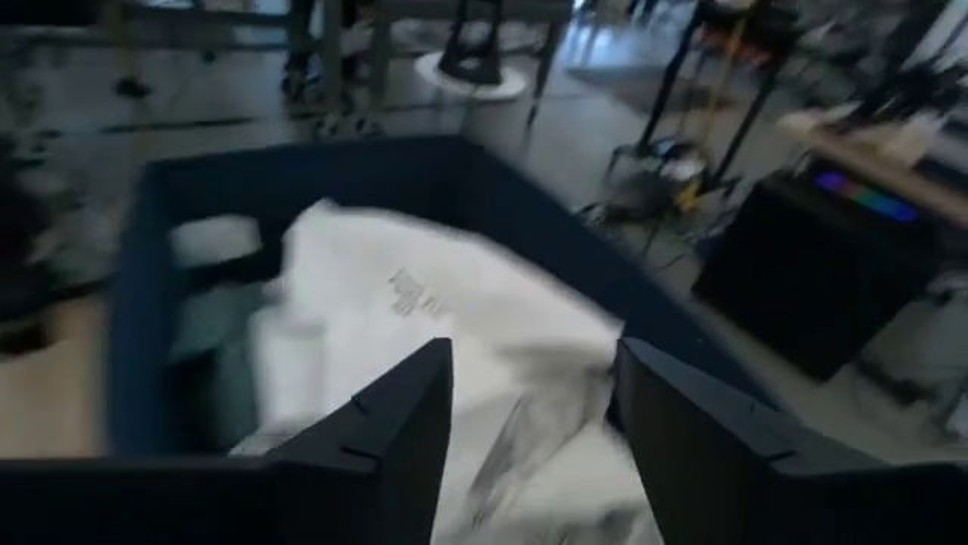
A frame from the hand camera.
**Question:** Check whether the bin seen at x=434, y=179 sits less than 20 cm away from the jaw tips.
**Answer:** No.

